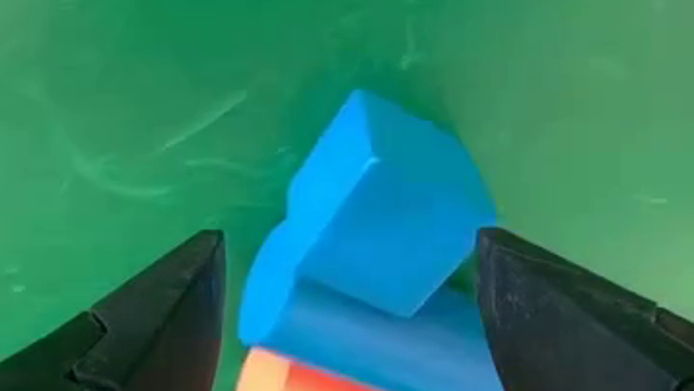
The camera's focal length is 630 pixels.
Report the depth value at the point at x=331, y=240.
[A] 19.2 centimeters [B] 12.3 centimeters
B

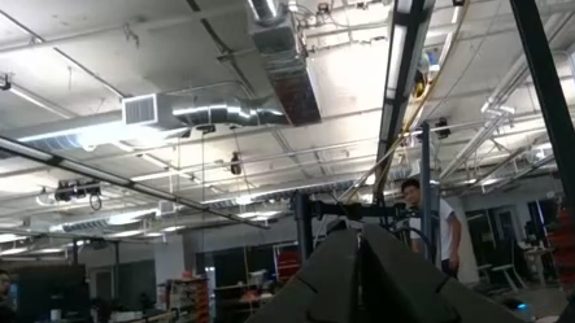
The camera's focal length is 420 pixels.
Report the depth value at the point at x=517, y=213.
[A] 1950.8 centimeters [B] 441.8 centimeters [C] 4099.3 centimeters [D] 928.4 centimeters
B

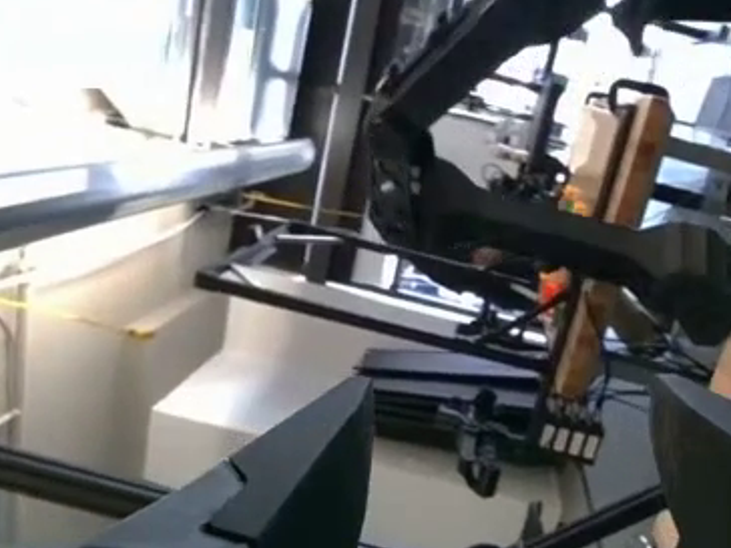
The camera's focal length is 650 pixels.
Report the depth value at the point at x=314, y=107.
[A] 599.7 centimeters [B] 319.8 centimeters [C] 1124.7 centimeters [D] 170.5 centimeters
B

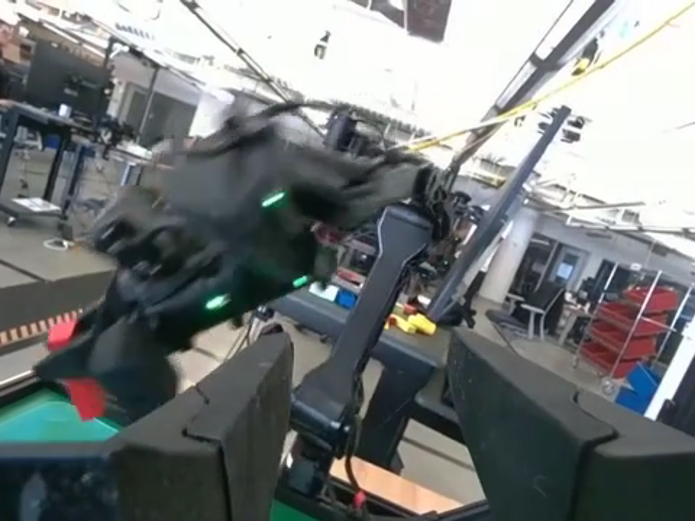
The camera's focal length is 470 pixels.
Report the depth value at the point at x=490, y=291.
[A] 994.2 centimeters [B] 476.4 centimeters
B

